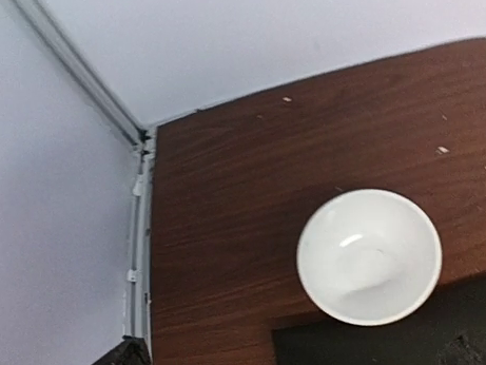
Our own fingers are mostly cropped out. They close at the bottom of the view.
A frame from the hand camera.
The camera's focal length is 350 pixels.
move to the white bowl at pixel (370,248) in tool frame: right 7 cm, down 11 cm, forward 20 cm
